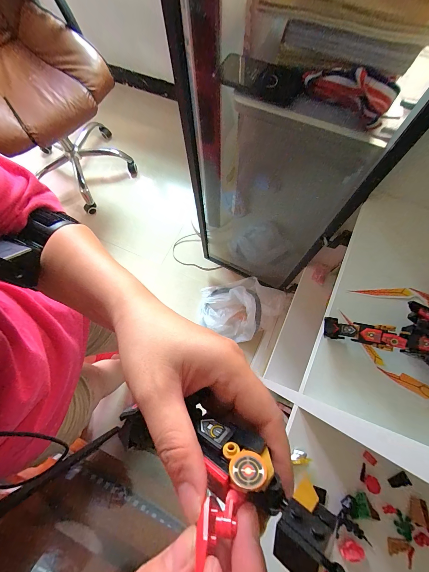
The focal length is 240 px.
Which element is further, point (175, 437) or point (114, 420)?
point (114, 420)

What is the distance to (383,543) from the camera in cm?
28.3

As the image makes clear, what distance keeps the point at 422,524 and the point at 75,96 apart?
129.0 cm

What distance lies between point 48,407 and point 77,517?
1.084ft

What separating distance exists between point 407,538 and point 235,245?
0.98 meters

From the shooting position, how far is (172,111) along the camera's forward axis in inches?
50.02

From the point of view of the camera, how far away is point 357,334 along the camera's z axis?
0.32 m

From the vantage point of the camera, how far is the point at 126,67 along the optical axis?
128.7 cm

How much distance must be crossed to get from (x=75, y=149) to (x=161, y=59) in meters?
0.57

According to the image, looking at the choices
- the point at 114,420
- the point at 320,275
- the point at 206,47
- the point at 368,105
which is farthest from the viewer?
the point at 114,420

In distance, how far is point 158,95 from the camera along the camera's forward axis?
129.2 centimetres

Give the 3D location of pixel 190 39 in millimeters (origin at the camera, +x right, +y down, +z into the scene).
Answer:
(-51, -532, 519)

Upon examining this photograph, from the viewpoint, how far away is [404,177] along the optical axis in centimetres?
37.7

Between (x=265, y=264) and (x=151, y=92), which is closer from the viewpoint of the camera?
(x=265, y=264)

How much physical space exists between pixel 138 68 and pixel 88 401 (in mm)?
1560

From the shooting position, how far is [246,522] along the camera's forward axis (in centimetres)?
9.5

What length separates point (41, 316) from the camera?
0.37 meters

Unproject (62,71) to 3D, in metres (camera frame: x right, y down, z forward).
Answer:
(-0.514, -0.727, 0.814)

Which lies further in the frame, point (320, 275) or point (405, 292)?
point (320, 275)

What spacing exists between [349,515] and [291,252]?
0.88 meters

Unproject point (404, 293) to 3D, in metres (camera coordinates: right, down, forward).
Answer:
(0.290, 0.012, 0.367)

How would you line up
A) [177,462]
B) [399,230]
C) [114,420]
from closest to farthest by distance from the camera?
[177,462]
[399,230]
[114,420]

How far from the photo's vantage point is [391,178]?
1.266 feet
